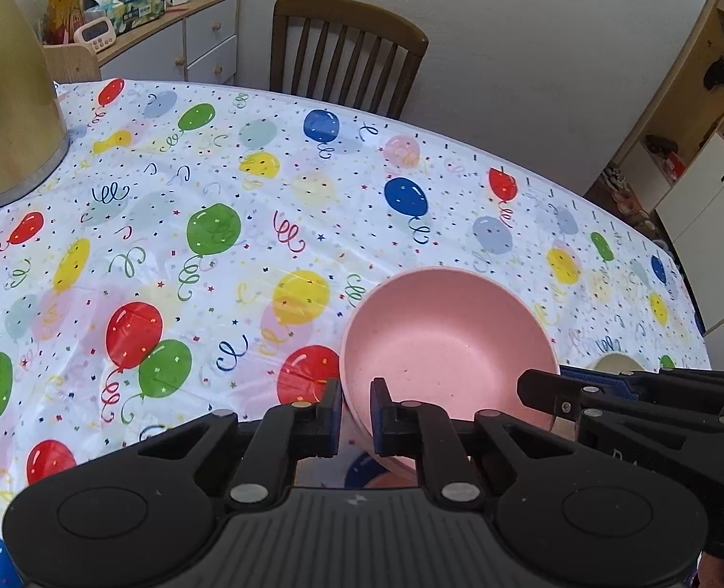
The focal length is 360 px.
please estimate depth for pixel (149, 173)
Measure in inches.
Roughly 11.1in
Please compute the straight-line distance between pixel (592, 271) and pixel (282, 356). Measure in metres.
Roughly 0.341m
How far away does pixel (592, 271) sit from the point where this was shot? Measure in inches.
Roughly 13.7in
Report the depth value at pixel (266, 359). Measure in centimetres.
Roughly 22.1cm
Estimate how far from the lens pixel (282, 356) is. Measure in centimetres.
Roughly 22.5cm
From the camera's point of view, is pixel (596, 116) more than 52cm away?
Yes
